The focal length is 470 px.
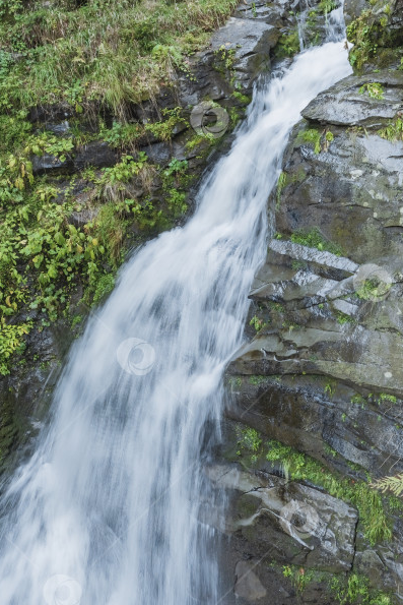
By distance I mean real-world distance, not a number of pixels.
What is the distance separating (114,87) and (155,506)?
5.65 m

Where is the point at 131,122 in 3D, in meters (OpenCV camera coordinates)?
(-1.04, -2.66, 6.83)

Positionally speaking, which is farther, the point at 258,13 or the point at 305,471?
the point at 258,13

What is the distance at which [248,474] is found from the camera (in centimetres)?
424

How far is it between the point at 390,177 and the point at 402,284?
1109mm

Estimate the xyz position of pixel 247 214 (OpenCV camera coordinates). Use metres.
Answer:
(0.56, -1.09, 5.73)

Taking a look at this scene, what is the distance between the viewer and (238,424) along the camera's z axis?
4.42 m

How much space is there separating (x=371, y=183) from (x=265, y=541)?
3345mm

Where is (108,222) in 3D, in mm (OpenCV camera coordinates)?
(-1248, -1072, 6177)

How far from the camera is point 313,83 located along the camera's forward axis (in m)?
6.66

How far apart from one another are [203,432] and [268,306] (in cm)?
141

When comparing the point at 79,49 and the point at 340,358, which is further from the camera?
the point at 79,49

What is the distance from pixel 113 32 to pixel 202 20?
1490 millimetres

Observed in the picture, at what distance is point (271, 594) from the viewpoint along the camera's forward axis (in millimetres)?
3968

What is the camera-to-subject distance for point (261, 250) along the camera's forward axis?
531cm

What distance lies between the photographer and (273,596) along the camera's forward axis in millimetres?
3957

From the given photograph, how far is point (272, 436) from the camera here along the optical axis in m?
4.20

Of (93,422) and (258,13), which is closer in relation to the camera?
(93,422)

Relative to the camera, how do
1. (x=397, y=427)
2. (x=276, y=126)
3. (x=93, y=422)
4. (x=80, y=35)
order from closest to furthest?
(x=397, y=427) < (x=93, y=422) < (x=276, y=126) < (x=80, y=35)

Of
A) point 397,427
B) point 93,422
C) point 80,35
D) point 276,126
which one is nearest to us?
point 397,427

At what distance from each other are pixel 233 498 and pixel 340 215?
280 centimetres

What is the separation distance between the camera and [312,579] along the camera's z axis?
3805 millimetres

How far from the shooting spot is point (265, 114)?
6.69 m
